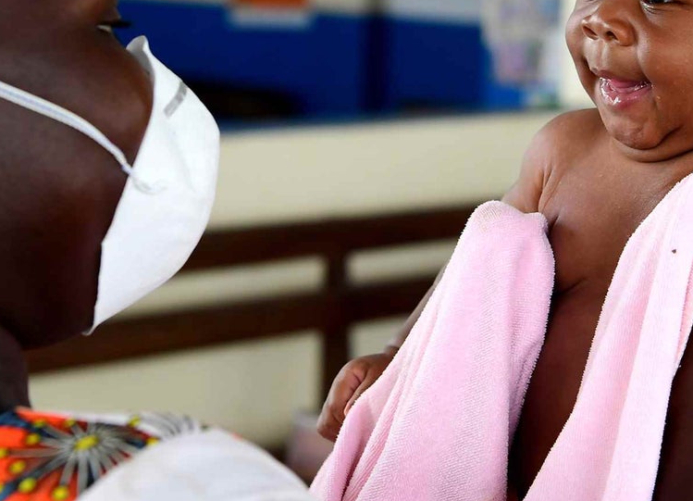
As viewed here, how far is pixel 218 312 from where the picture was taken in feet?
10.1

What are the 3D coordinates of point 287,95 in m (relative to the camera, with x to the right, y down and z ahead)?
(-0.32, -0.84, 7.15)

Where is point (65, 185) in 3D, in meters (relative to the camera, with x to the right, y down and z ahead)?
(-0.15, -0.03, 0.72)

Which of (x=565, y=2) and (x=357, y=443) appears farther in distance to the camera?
(x=565, y=2)

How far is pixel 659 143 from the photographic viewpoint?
1.00 metres

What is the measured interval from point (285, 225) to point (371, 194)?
350 millimetres

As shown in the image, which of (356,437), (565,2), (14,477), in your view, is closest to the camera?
(14,477)

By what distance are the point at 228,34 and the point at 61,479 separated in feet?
22.5

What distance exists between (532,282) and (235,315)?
2.18 metres

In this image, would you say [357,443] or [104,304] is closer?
[104,304]

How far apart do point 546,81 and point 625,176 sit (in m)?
4.31

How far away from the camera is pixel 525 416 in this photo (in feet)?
3.26

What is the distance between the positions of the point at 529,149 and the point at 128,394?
2.03 meters

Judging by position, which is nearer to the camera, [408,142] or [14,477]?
[14,477]

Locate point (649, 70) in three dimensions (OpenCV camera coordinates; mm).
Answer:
(228, -135, 979)

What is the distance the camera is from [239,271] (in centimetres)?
316

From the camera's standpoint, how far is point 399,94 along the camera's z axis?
23.3ft

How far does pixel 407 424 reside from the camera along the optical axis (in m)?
0.94

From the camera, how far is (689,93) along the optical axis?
982 mm

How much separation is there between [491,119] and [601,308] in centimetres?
274

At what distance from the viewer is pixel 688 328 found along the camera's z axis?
88 cm

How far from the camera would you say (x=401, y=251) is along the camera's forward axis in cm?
351

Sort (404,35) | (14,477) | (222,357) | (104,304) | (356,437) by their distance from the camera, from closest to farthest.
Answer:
(14,477) → (104,304) → (356,437) → (222,357) → (404,35)
